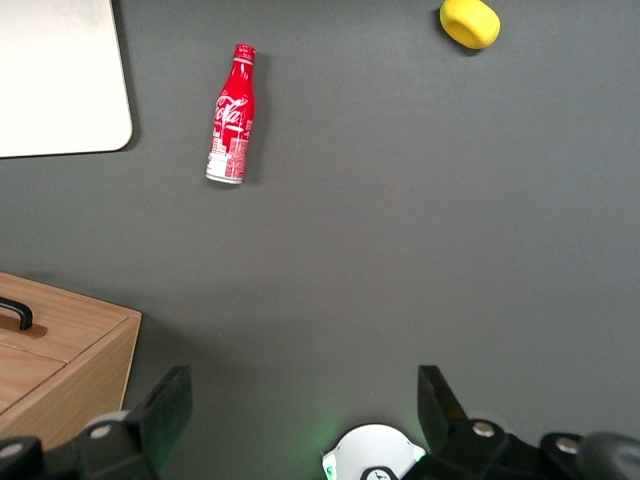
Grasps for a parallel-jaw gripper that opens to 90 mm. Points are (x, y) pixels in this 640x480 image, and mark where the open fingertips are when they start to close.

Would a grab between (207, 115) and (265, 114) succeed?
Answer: Yes

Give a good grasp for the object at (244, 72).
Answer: [[212, 110], [260, 121]]

